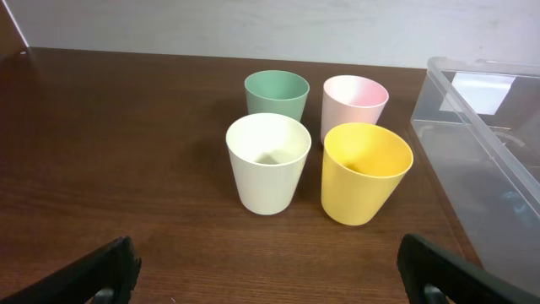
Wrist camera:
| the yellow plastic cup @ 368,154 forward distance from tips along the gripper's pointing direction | 7 in |
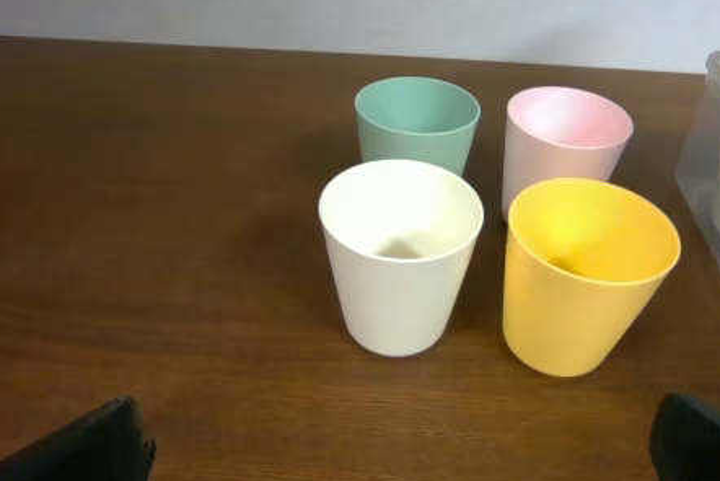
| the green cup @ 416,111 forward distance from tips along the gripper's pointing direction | 12 in |
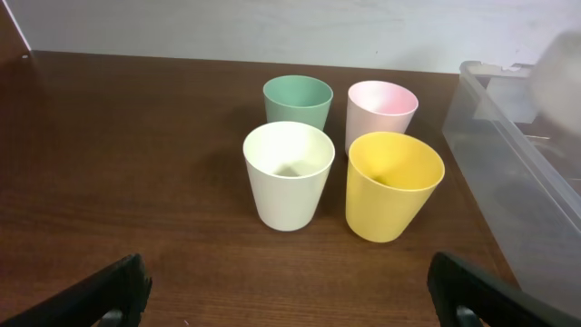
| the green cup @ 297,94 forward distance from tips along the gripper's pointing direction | 12 in |
